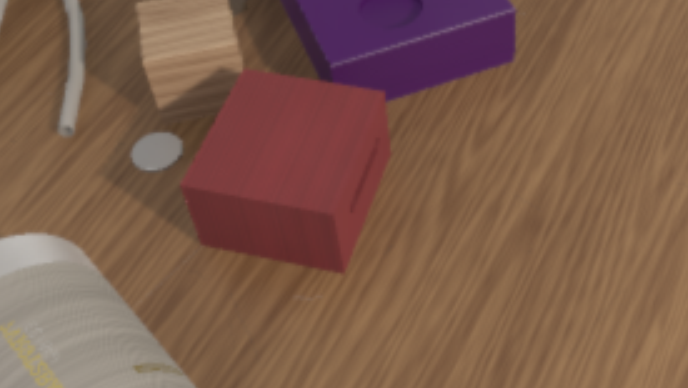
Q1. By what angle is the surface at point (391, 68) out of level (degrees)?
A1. 90 degrees

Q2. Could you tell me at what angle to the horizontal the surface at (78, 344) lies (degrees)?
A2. 22 degrees

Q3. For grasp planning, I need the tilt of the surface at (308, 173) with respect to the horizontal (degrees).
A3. 0 degrees

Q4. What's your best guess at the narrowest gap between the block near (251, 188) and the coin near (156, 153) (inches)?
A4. 1.0 in

